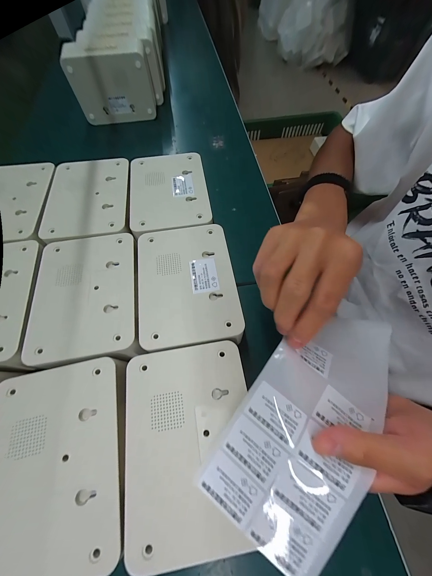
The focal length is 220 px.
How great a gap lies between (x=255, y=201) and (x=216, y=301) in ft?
0.851

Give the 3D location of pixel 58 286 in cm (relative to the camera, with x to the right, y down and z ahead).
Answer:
(-16.8, -0.2, 23.0)

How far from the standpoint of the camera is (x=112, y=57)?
35.4 cm

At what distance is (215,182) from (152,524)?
0.412m

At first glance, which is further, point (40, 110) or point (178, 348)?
point (40, 110)

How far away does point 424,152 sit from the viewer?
8.91 inches

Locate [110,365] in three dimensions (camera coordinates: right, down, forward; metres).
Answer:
(-0.096, 0.071, 0.198)

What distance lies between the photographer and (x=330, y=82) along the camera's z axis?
5.983 feet

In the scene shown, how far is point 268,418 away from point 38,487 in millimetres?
177

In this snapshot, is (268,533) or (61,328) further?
(61,328)

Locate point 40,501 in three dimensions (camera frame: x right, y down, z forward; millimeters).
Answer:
(-125, 153, 155)

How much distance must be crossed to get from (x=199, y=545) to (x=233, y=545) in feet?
0.076

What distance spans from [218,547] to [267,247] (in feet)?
0.719

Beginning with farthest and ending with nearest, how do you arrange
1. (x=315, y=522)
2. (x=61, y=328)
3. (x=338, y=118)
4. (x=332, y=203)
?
1. (x=338, y=118)
2. (x=332, y=203)
3. (x=61, y=328)
4. (x=315, y=522)

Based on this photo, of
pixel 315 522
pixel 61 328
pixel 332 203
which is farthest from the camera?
pixel 332 203

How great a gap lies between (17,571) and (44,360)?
133 mm

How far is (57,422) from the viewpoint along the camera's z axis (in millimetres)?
176

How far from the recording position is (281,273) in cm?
16.3

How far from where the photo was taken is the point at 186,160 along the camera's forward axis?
1.039ft

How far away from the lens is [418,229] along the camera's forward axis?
21.9 cm

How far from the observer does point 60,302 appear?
222 mm

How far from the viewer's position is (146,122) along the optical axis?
0.440m
